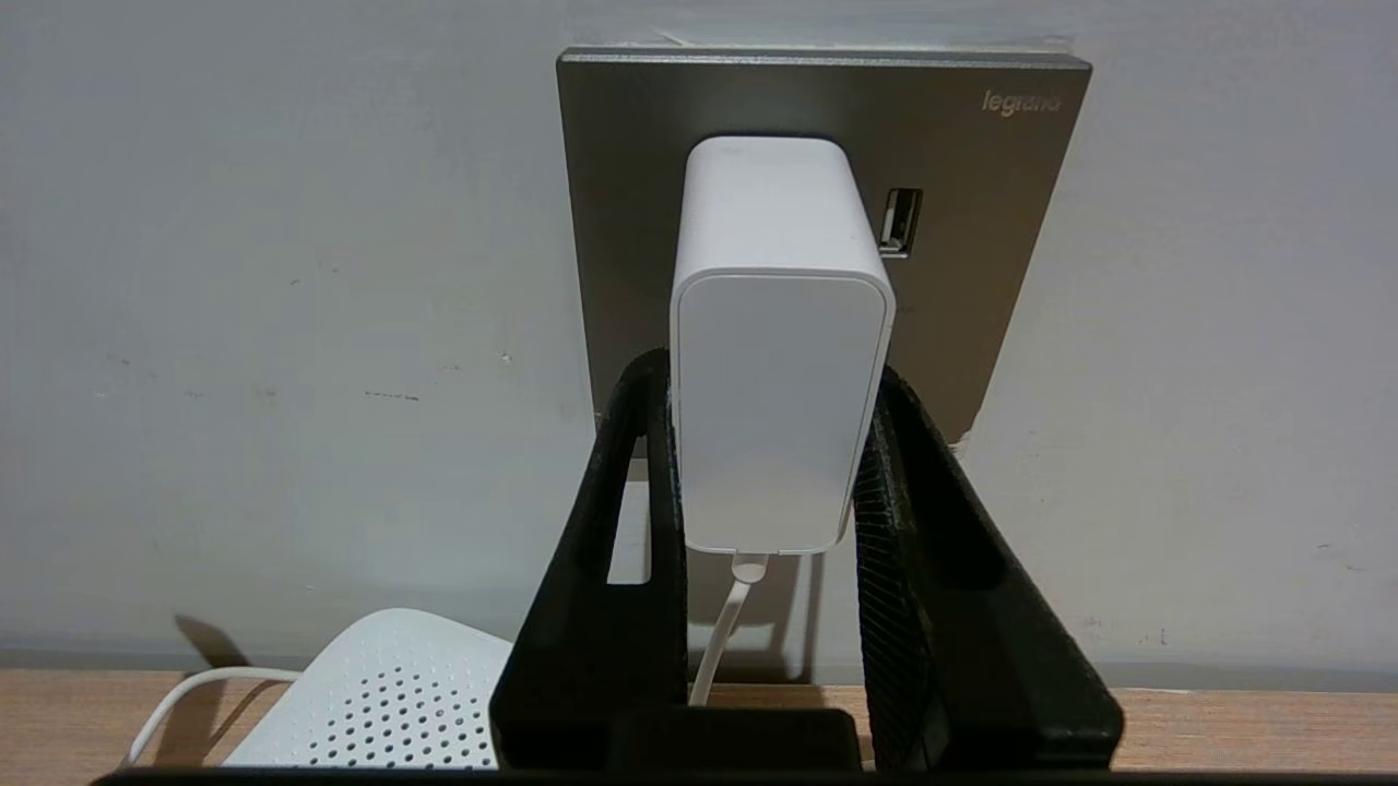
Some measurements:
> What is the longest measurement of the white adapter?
~6.9 cm
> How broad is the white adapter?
~2.8 cm
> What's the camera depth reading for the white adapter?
~8.8 cm
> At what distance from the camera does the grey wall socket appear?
~12.0 cm
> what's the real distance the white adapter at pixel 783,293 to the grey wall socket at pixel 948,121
~5.6 cm
